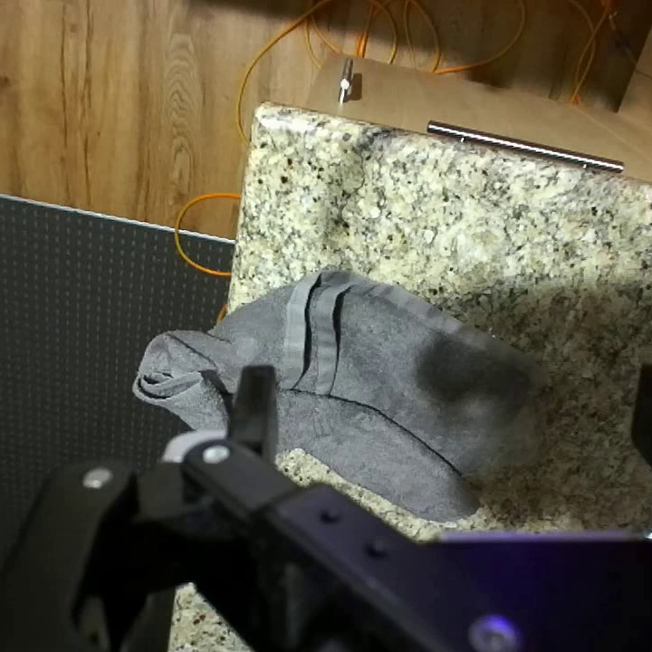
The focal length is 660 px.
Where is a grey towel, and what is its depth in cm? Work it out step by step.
Position in the image: (378, 370)
Edge pixels: (214, 326), (534, 452)
Size in the image = √((534 − 214)² + (452 − 326)²) = 344 px
Real size ≈ 37.1 cm
Distance from the camera = focal length × real size ÷ size in the image = 660 × 37.1 ÷ 344 = 71.2 cm
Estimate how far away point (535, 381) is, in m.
0.685
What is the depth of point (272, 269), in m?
0.644
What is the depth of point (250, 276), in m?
0.647
